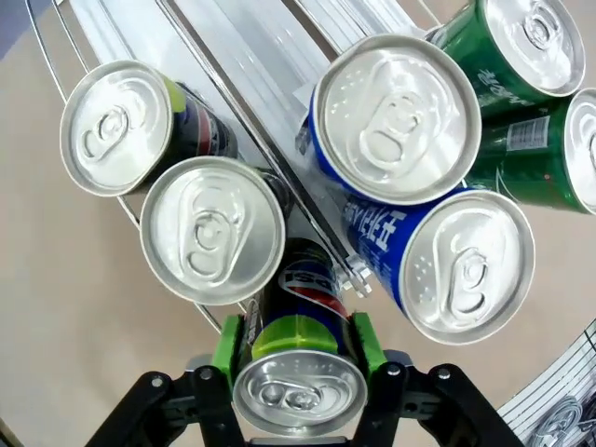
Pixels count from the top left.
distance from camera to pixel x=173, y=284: 11.6 centimeters
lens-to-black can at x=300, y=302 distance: 13.0 centimeters
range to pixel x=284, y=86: 21.9 centimeters
